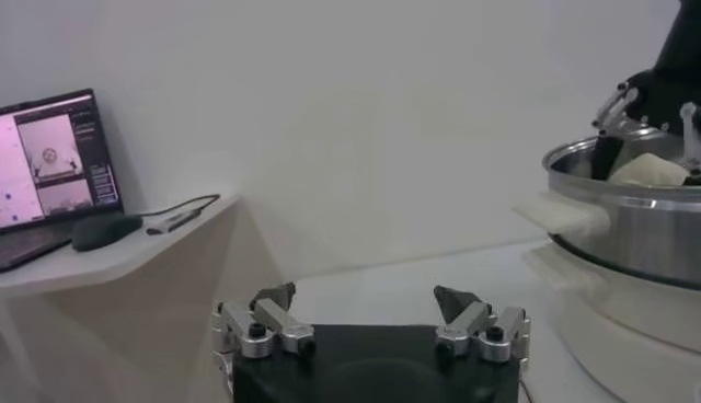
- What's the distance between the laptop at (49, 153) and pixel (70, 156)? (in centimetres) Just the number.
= 4.6
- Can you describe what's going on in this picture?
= A black gripper with metal-linked fingers is at the bottom edge, in front of a white surface and a plain pale wall. On the right, another robotic gripper reaches into a round metal pot with pale handles that sits on a white base. On the left, an open laptop rests on a white shelf beside a dark rounded object and a cable.
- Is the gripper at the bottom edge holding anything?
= No, its open jaws look empty
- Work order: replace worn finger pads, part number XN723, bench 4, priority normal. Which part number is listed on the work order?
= The part number listed is XN723.
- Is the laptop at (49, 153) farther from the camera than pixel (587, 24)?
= Yep.
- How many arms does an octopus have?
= An octopus has eight arms.
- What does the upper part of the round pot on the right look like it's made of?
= Shiny metal, probably steel
